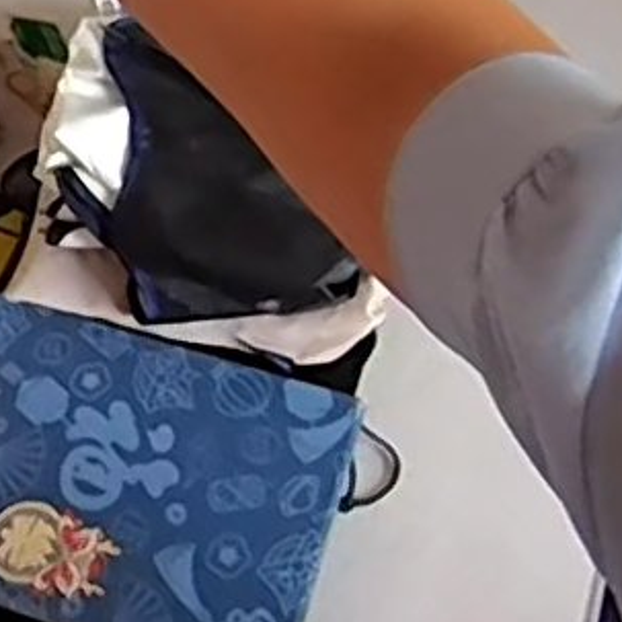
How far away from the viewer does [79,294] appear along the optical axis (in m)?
0.73

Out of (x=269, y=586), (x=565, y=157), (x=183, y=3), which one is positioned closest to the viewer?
(x=565, y=157)

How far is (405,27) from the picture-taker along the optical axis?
31.6 cm

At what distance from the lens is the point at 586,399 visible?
266 millimetres

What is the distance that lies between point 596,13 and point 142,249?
289 mm

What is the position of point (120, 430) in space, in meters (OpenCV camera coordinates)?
(-0.118, 0.072, 0.725)

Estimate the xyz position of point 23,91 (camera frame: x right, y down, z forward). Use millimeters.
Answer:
(-207, -158, 814)

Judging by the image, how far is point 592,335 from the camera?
25.9cm

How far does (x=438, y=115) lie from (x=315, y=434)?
441 millimetres

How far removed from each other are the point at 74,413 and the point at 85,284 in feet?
0.26

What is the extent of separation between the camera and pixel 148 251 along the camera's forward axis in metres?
0.68

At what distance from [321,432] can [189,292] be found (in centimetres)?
11.9

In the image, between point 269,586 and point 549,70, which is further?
point 269,586

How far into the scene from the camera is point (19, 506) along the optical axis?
27.66 inches

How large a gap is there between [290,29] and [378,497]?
1.515 ft

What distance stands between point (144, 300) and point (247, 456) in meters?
0.11

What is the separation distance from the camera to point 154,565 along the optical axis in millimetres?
689

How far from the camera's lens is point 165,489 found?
27.89 inches

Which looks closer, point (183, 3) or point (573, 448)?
point (573, 448)

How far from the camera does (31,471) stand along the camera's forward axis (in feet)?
2.34

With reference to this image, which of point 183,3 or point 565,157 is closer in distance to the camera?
point 565,157

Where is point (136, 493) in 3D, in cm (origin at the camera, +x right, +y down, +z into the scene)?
(-10.5, 10.8, 70.7)

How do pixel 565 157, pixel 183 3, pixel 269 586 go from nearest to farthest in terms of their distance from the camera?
pixel 565 157
pixel 183 3
pixel 269 586
